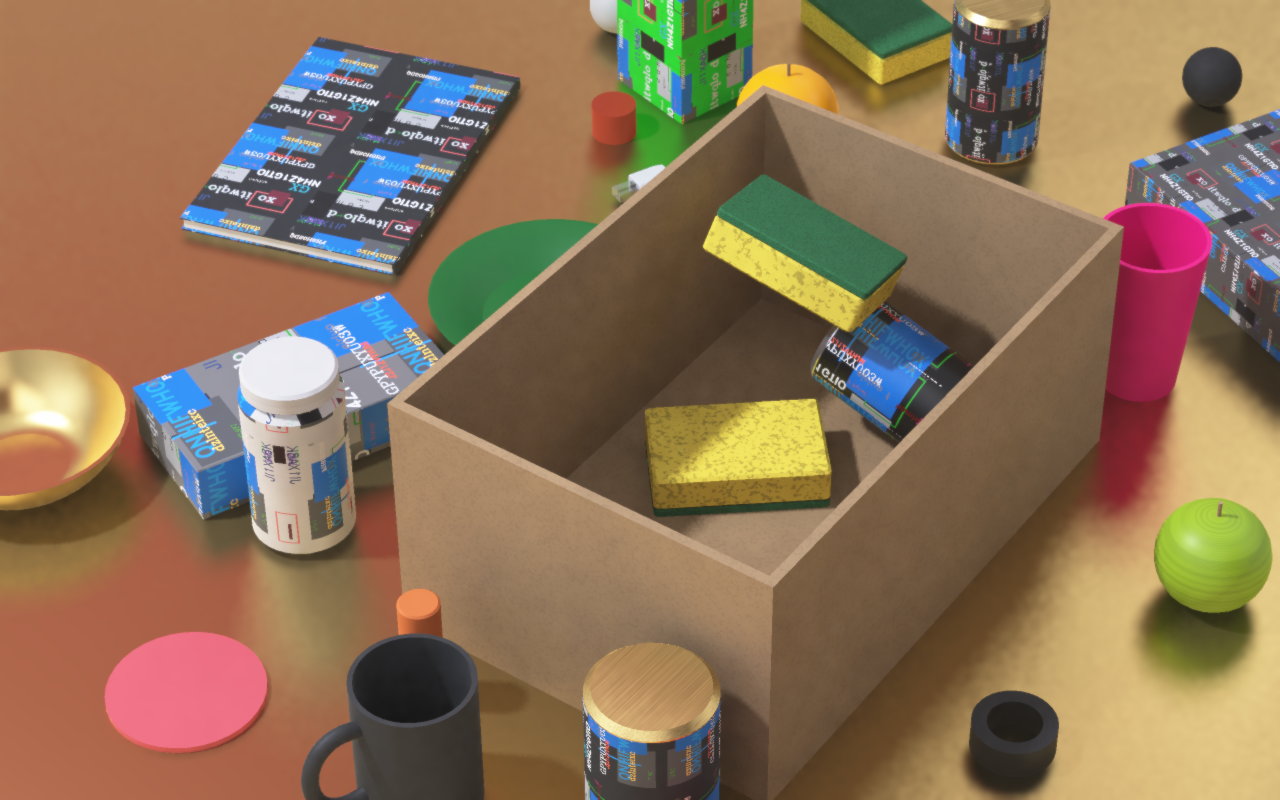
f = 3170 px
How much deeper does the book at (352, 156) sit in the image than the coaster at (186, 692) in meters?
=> ~0.39 m
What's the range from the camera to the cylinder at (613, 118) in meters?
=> ~2.24 m
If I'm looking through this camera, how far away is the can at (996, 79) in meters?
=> ~2.18 m
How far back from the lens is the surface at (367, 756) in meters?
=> ~1.73 m
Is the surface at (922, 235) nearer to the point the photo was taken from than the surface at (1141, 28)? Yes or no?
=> Yes
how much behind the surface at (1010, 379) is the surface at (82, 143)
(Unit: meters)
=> ~0.42 m
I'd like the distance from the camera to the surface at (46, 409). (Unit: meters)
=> ~2.02 m
